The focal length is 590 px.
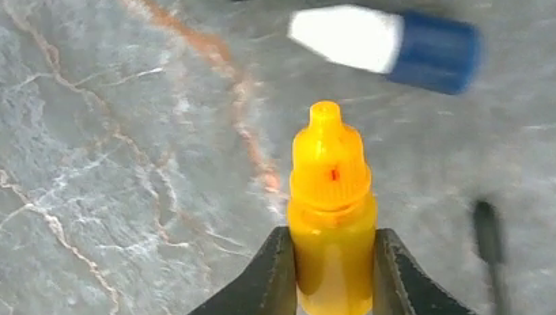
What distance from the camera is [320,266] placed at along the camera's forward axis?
0.423 feet

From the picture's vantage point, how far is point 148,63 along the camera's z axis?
0.578ft

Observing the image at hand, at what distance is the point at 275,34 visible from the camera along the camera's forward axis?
0.175m

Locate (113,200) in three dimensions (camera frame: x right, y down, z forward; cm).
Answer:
(-5.4, 1.4, 20.3)

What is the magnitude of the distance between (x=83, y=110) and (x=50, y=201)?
37 millimetres

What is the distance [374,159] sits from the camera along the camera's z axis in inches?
8.06

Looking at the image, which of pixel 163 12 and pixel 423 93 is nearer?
pixel 163 12

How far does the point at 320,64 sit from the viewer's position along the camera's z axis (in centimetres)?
18.2

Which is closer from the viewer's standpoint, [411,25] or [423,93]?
[411,25]

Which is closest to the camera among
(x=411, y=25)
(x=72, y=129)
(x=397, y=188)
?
(x=411, y=25)

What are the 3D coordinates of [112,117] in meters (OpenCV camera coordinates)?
(-0.050, -0.012, 0.185)

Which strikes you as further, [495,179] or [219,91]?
[495,179]

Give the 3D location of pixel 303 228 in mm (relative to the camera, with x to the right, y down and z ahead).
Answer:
(6, 15, 125)

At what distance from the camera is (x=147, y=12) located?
0.551 ft

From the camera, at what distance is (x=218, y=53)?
0.177 metres

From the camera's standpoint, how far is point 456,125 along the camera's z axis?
0.655ft

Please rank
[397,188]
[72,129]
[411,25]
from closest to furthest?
[411,25] → [72,129] → [397,188]

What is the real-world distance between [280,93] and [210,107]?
0.074 feet

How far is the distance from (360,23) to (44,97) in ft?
0.309

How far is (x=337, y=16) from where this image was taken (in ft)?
0.532

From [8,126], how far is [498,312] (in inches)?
8.12

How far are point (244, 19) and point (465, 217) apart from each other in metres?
0.119
